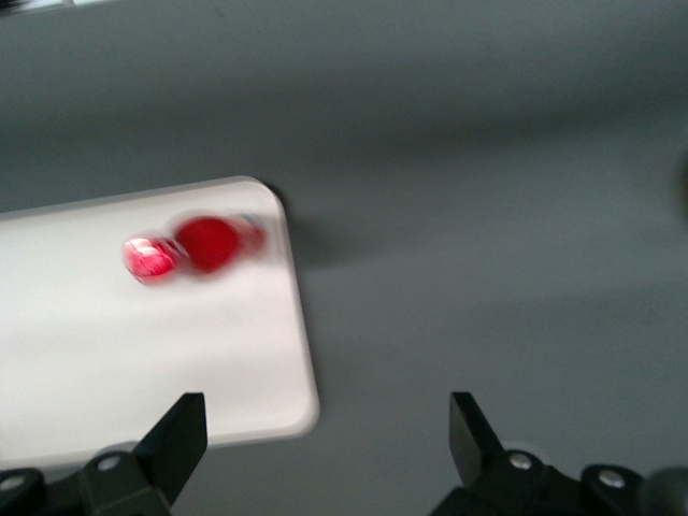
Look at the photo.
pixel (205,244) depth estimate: 30.9 cm
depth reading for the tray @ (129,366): 43.8 cm
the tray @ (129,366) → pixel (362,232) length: 28.5 cm
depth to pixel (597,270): 41.6 cm
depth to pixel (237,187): 41.4 cm
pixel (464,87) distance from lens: 39.8 cm
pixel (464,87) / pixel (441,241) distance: 15.0 cm
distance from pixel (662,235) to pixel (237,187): 42.9 cm
